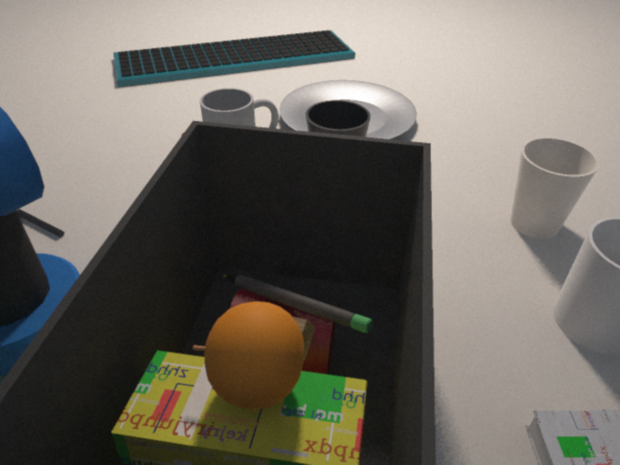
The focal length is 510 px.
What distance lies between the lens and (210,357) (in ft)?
0.935

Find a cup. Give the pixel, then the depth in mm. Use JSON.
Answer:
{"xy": [548, 189], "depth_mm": 527}

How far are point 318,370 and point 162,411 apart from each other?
131 millimetres

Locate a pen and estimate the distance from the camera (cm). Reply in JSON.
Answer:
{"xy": [302, 303], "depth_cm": 39.0}

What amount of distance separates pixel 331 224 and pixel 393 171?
8.3 centimetres

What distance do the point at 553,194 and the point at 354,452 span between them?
37.2cm

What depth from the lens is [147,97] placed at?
0.846m

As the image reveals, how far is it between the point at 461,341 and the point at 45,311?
0.372 m

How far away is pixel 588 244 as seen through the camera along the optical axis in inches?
16.92

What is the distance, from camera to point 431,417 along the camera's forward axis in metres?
0.227

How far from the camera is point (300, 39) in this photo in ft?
3.319

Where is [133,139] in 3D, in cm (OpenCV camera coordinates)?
(-25.4, -13.4, 74.2)

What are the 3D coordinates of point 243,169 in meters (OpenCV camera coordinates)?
(-0.059, -0.056, 0.452)

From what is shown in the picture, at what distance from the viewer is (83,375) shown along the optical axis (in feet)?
0.984

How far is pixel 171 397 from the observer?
1.040 ft

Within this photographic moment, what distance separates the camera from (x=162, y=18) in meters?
1.143
